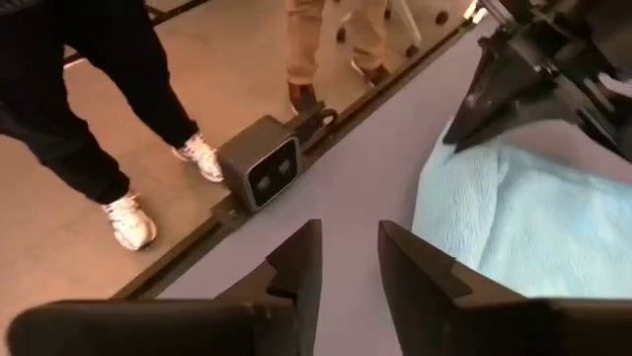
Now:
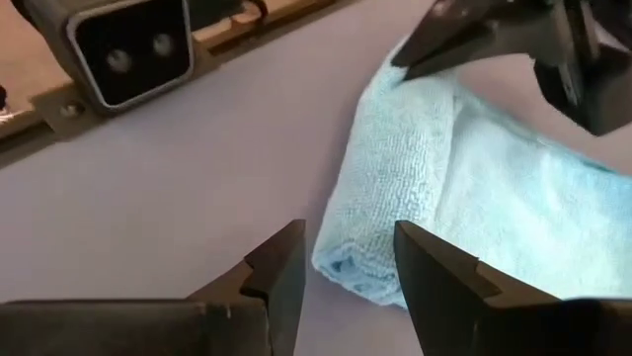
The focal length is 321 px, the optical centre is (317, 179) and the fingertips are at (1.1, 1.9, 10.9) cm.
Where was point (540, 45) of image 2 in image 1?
[556, 114]
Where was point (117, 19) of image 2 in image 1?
[264, 162]
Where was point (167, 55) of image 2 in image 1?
[287, 170]
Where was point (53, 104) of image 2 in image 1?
[223, 210]
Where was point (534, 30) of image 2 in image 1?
[547, 104]
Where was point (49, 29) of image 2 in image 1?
[233, 176]
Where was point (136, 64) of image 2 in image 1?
[272, 181]
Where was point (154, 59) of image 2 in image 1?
[280, 175]
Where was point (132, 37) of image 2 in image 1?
[271, 167]
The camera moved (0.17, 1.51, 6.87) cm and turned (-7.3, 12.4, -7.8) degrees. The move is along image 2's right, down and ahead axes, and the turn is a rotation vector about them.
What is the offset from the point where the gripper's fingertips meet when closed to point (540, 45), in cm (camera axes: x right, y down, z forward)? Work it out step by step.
Match in image 1: (556, 114)
Lens distortion: small
Corrected for the turn = (556, 114) rotated by (7.3, -12.4, 7.8) degrees = (475, 107)
Shift in x = 475 - 540 = -65 px
Pixels from centre = 475 - 317 = 158 px
Depth = (focal length × move right - pixels from centre × move ahead) / shift = (321 × 0.17 - 158 × 6.87) / (-65) = (54.57 - 1085.46) / (-65) = -1030.89 / (-65) = 15.9 cm
Right of the camera ≈ 11.2 cm
Down from the camera ≈ -6.7 cm
From the fingertips = (right, down, depth) - fingertips = (11.2, -6.7, 15.9) - (1.1, 1.9, 10.9) = (10.1, -8.6, 5.0) cm
Between the fingers? no
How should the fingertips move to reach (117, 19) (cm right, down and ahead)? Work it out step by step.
Match in image 1: (264, 162)
Lens distortion: small
Corrected for the turn = (264, 162) rotated by (7.3, -12.4, 7.8) degrees = (193, 105)
Shift in y = 105 - 19 = 86 px
Pixels from centre = 105 - 179 = -74 px
Depth = (focal length × move down - pixels from centre × move ahead) / shift = (321 × 1.51 - (-74) × 6.87) / 86 = (484.71 - (-508.38)) / 86 = 993.09 / 86 = 11.5 cm
Right of the camera ≈ -7.3 cm
Down from the camera ≈ -5.8 cm
From the fingertips = (right, down, depth) - fingertips = (-7.3, -5.8, 11.5) - (1.1, 1.9, 10.9) = (-8.4, -7.7, 0.6) cm
Between the fingers? no
